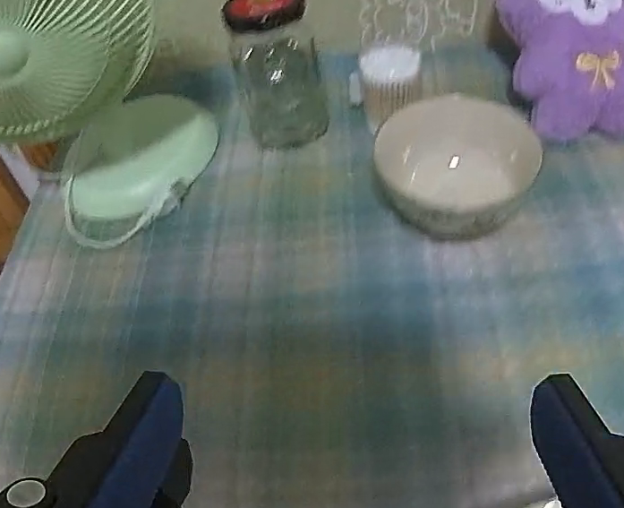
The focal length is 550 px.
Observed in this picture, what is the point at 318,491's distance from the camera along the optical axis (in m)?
0.315

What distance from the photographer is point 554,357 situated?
0.342 metres

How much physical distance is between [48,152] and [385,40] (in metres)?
0.436

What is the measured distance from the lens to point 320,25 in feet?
1.826

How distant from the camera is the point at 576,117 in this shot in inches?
17.49

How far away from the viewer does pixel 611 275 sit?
372 millimetres

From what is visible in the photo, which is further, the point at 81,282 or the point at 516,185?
the point at 81,282

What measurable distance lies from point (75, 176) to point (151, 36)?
0.670 feet

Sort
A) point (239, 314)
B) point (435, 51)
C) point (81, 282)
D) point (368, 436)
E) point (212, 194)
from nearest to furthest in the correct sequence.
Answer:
point (368, 436), point (239, 314), point (81, 282), point (212, 194), point (435, 51)

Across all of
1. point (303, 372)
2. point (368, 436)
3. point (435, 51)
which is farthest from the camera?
point (435, 51)

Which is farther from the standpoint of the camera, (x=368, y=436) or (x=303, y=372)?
(x=303, y=372)

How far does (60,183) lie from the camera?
0.534 meters

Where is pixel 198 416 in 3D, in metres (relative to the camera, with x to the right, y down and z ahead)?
(-0.078, 0.110, 0.359)

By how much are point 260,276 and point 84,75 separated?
0.200 metres

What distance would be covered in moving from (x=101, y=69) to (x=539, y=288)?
1.153 ft

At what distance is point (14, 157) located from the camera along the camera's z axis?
68.6 centimetres

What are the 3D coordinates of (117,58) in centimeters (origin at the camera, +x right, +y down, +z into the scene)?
(-14.1, -13.7, 36.0)

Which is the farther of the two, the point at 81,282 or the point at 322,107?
the point at 322,107

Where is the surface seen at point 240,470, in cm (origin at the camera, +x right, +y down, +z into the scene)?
(-4.7, 13.7, 33.1)

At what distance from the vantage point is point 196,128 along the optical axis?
0.531 metres

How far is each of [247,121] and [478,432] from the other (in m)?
0.380

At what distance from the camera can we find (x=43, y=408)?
377 mm

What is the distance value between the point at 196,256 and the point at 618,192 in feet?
1.189
